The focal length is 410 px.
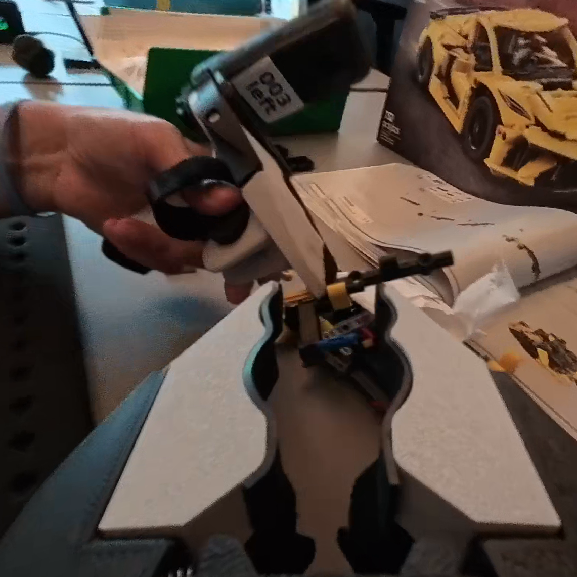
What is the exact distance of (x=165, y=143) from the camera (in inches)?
9.09

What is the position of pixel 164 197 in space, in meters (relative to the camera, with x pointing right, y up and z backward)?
(-0.057, 0.042, -0.210)

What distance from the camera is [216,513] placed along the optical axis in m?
0.064

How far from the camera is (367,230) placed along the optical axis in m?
0.409

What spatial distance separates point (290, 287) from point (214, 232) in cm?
13.0

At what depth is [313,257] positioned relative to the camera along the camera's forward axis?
0.185 metres

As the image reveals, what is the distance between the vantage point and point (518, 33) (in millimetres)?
417

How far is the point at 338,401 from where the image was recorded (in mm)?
245

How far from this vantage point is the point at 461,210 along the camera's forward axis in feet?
1.456

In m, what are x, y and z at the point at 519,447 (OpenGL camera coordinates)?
(0.043, -0.029, -0.068)

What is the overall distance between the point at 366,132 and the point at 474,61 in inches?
8.15

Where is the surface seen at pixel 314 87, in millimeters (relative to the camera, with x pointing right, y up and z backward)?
(19, 124, -270)

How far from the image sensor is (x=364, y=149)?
0.594 meters

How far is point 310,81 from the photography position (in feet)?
0.875
